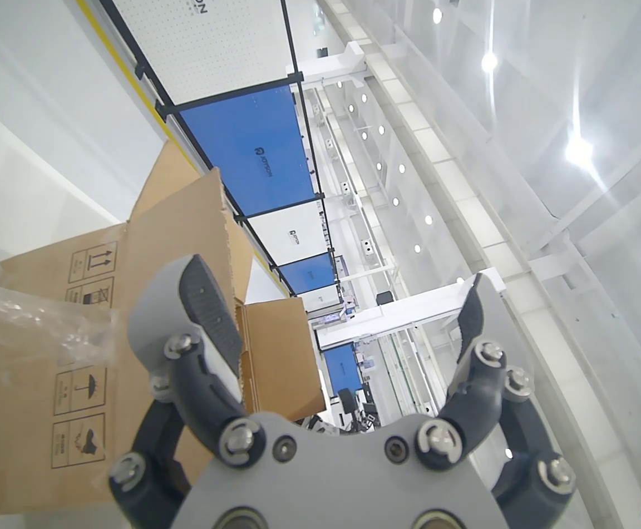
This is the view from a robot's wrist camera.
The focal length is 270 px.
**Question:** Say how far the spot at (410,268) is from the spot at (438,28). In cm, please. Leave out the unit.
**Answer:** 544

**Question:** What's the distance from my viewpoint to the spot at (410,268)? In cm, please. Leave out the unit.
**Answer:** 736

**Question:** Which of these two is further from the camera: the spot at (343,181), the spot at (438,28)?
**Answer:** spot at (343,181)

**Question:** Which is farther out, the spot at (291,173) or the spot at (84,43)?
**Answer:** spot at (291,173)

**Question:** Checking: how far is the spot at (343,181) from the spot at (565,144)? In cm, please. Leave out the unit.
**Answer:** 495

